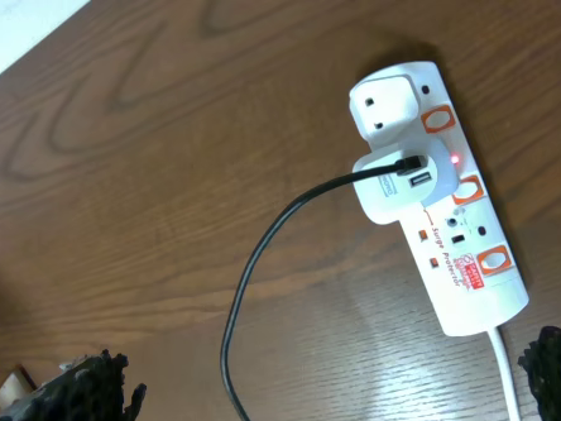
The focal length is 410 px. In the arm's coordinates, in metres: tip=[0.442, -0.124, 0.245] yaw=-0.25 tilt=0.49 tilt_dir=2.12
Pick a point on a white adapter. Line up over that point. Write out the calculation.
White adapter: pixel (434, 200)
Going straight down, the gripper lands at: (421, 246)
Error right in the picture ≈ 0.010 m
Error up in the picture ≈ 0.036 m
Picture right, in the arm's axes = (cos(yaw), sin(yaw)) = (cos(-0.25), sin(-0.25)) = (0.969, -0.247)
Picture up, in the arm's axes = (-sin(yaw), cos(yaw)) = (0.247, 0.969)
Move = error right × picture right + error up × picture up = 0.010 × (0.969, -0.247) + 0.036 × (0.247, 0.969) = (0.019, 0.032) m
Target = tip + move = (0.442, -0.124) + (0.019, 0.032) = (0.461, -0.092) m
Distance to move = √(0.019² + 0.032²) = 0.037 m
Already lined up (within 0.02 m)? 0.037 ≥ 0.02, so no
